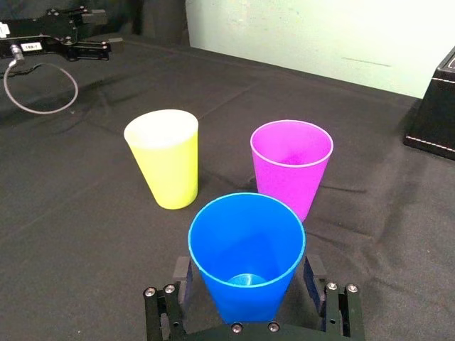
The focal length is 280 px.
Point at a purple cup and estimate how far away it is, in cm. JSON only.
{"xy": [291, 149], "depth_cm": 25.6}
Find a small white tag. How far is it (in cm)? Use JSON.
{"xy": [30, 46], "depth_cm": 35.3}
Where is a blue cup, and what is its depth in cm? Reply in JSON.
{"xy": [247, 237], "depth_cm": 18.5}
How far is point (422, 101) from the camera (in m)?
0.312
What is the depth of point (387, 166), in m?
0.319
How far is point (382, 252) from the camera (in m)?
0.234
